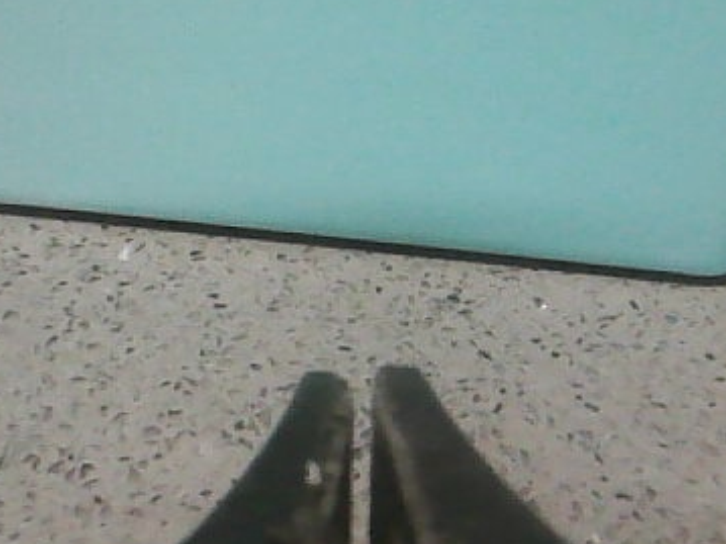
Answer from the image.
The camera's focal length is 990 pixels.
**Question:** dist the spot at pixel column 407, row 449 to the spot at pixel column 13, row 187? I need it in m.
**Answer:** 0.146m

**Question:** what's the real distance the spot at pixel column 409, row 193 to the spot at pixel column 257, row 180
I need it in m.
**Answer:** 0.032m

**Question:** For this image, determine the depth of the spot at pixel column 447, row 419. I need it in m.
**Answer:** 0.101m

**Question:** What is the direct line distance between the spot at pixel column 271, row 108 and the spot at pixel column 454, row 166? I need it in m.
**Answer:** 0.039m

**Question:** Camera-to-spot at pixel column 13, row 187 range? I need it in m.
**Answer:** 0.211m

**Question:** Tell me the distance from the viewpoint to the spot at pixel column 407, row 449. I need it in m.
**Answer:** 0.092m

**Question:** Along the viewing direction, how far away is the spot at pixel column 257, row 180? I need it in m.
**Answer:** 0.207m

